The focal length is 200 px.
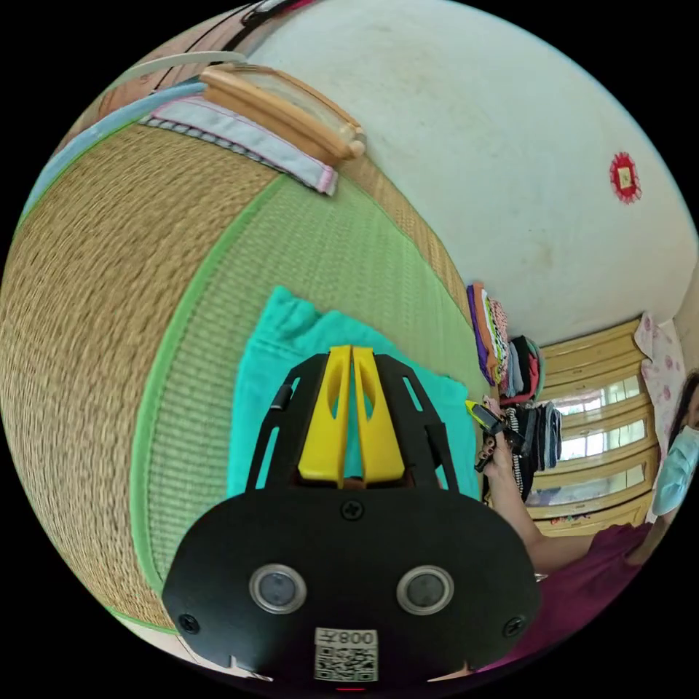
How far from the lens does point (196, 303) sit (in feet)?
0.728

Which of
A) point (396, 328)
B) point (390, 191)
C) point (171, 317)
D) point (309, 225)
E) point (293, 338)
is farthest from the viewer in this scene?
point (390, 191)

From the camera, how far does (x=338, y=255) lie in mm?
452

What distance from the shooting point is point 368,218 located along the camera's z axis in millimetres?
611

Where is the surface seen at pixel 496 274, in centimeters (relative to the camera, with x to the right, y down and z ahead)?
(122.9, -67.9, 140.3)

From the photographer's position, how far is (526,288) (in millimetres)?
1425

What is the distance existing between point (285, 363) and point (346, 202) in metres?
0.558

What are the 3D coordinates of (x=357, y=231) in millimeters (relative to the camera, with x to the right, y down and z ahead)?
(19, -363, 542)

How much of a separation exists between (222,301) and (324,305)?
19.1 centimetres

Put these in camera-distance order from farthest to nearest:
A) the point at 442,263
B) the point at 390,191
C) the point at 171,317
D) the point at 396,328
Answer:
the point at 442,263, the point at 390,191, the point at 396,328, the point at 171,317

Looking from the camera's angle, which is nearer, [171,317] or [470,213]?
[171,317]

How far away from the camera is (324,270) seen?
410mm

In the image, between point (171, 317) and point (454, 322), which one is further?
point (454, 322)

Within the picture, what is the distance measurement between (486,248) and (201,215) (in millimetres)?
1684

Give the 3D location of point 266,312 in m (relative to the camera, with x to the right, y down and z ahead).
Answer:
(-0.126, -0.065, 0.288)

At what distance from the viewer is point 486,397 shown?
1233 mm

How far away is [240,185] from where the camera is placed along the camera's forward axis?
29.2cm

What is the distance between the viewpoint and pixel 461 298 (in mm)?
1333

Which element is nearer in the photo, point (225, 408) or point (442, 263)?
point (225, 408)

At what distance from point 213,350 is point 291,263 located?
0.704ft

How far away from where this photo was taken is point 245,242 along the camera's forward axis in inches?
11.37

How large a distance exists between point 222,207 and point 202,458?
1.294 feet

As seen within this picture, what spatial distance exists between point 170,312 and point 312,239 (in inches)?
12.67
